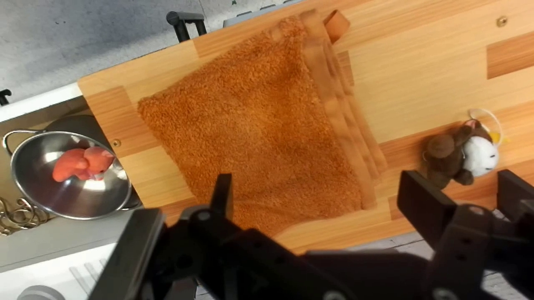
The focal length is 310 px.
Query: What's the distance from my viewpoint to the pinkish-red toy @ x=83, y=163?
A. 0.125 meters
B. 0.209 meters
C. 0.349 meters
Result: C
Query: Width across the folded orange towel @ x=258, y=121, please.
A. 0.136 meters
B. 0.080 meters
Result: A
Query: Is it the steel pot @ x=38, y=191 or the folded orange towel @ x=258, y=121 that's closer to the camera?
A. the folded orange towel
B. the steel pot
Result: A
